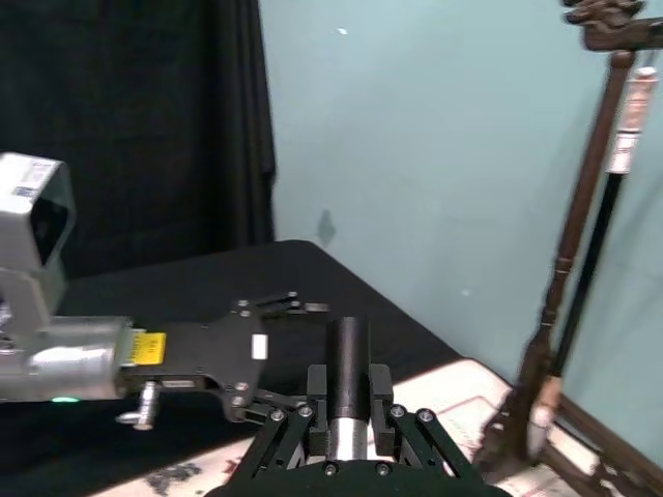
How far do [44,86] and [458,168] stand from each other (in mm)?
739

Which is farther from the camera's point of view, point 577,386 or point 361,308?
point 361,308

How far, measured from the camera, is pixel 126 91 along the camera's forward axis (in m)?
0.812

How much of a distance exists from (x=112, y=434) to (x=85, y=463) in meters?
0.031

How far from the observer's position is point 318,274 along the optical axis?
25.95 inches

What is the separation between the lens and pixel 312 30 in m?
0.681

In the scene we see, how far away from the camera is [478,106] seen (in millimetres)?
447

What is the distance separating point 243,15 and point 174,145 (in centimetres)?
30.9

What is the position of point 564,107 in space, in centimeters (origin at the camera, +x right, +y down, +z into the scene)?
(21.7, -13.1, 37.4)

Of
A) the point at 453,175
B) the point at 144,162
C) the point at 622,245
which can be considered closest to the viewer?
the point at 622,245

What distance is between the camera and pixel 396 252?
2.027ft

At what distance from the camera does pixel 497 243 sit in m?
0.464

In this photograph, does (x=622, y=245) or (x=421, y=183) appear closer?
(x=622, y=245)

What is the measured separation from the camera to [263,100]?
855 mm

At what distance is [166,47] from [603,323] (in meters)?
0.885

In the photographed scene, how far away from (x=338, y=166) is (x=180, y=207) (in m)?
0.444

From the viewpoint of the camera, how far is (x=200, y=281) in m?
0.624

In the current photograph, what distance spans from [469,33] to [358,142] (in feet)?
0.786

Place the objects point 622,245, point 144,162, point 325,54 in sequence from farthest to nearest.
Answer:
point 144,162 > point 325,54 > point 622,245

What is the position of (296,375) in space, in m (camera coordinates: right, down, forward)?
(-0.035, 0.140, 0.450)

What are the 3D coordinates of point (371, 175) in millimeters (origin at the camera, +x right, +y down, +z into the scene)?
(65, -113, 630)

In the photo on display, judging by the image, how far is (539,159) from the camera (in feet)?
1.322

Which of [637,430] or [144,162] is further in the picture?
[144,162]
